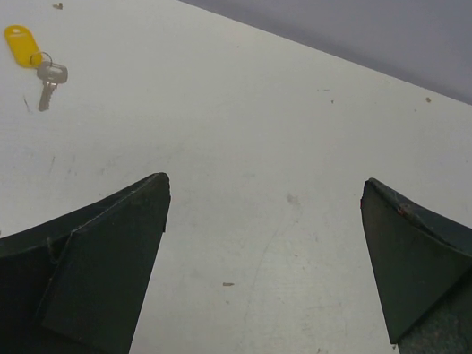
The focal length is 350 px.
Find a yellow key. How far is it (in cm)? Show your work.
Position in the image: (20, 39)
Endpoints: (12, 52), (34, 41)
Apparent size = √((34 − 12)² + (52 − 41)²) = 25 px
Physical size ≈ 2.3 cm
Distance = focal length × physical size / apparent size = 350 × 2.3 / 25 = 32.2 cm
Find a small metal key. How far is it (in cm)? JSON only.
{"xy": [54, 73], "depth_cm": 34.5}
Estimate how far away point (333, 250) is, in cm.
44.2
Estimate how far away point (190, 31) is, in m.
0.455
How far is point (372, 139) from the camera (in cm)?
56.7
